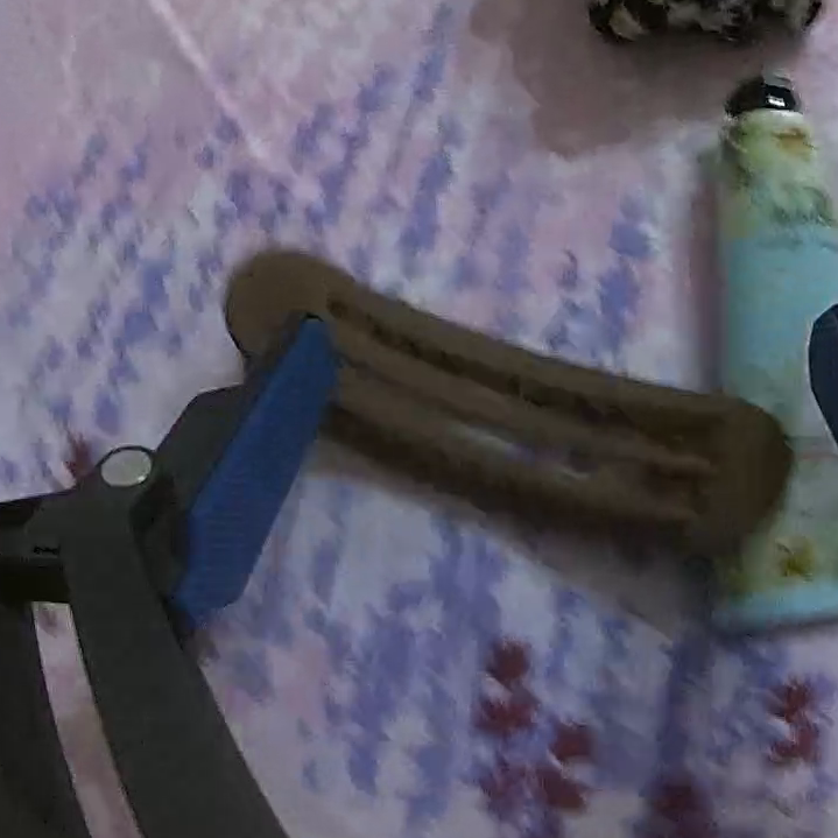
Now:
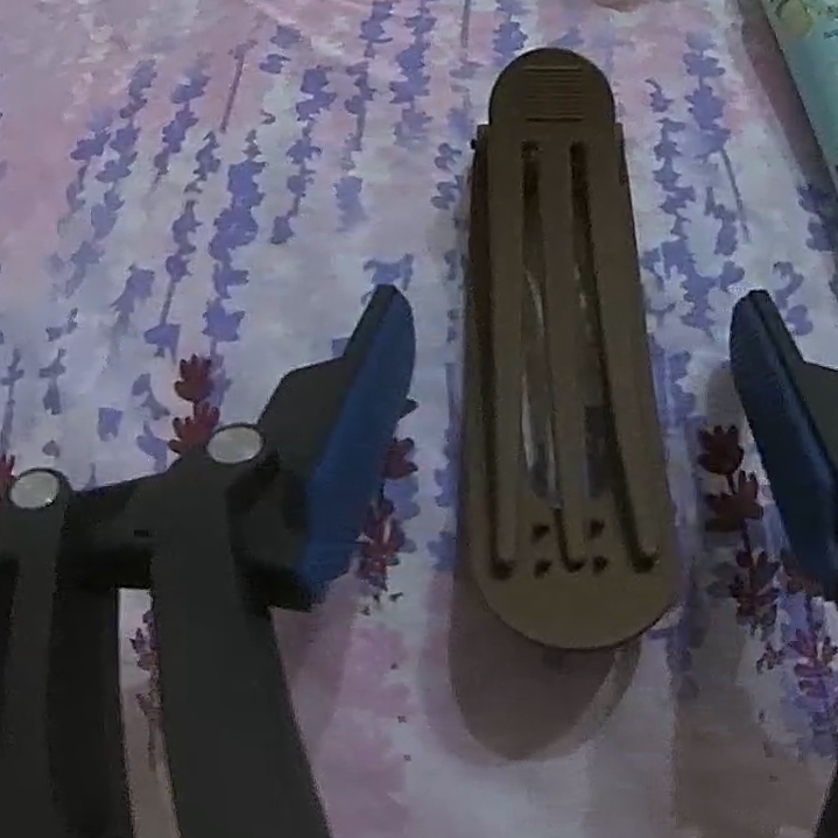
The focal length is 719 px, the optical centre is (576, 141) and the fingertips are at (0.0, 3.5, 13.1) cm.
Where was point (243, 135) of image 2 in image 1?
[164, 232]
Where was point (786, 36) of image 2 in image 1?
[725, 229]
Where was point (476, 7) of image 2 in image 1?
[414, 129]
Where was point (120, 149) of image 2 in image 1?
[63, 216]
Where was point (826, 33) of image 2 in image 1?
[762, 242]
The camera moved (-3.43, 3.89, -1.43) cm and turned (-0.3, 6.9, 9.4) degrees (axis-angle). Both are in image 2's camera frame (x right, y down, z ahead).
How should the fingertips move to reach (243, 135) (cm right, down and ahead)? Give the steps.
Same point in image 1: (164, 232)
Lens distortion: too large to triangulate
Depth ≈ 15.1 cm
Right of the camera ≈ -7.6 cm
Down from the camera ≈ -0.1 cm
Offset = (right, down, depth) - fingertips = (-7.6, -0.1, 15.1) - (0.0, 3.5, 13.1) = (-7.6, -3.6, 2.0) cm
Between the fingers? no
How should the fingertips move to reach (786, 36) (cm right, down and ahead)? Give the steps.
Same point in image 1: (725, 229)
Lens distortion: small
Corrected for the turn = (725, 229) rotated by (0.3, -6.9, -9.4) degrees = (649, 206)
Parallax in y = 206 - 36 = 170 px
Pixels from centre = 206 - 141 = 65 px
Depth = (focal length × move down - pixels from centre × move ahead) / parallax = (719 × 3.89 - 65 × (-1.43)) / 170 = (2796.91 - (-92.95)) / 170 = 2889.86 / 170 = 17.0 cm
Right of the camera ≈ 5.2 cm
Down from the camera ≈ -2.6 cm
Offset = (right, down, depth) - fingertips = (5.2, -2.6, 17.0) - (0.0, 3.5, 13.1) = (5.2, -6.1, 3.9) cm
Between the fingers? no
